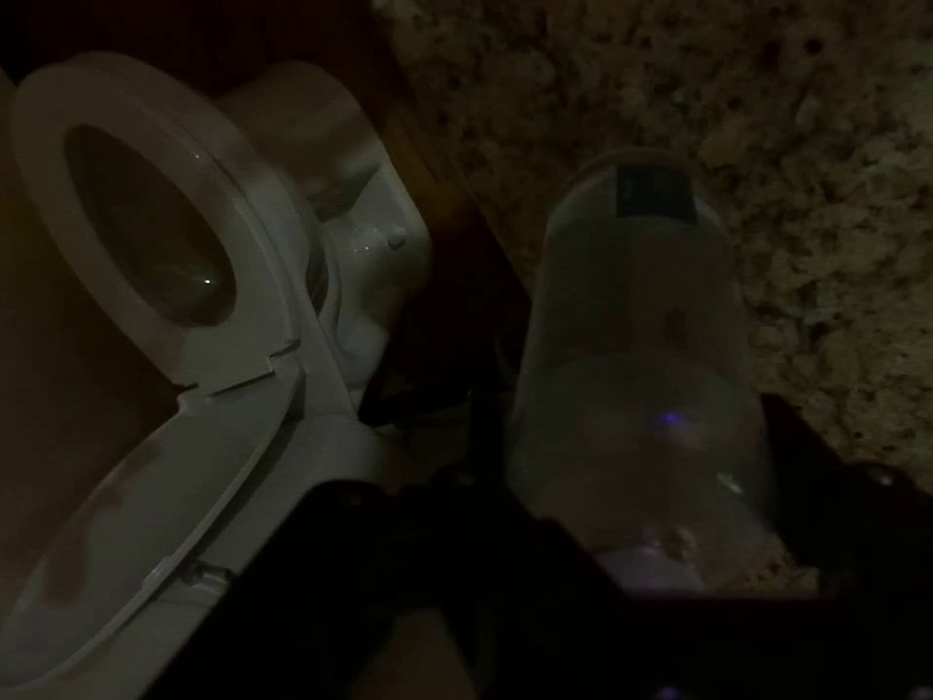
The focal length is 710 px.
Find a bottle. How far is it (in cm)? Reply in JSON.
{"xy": [639, 463], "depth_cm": 12.9}
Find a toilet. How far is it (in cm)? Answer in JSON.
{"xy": [237, 227], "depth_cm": 93.2}
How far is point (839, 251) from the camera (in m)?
0.231
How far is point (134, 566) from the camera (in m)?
0.786
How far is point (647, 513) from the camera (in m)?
0.126
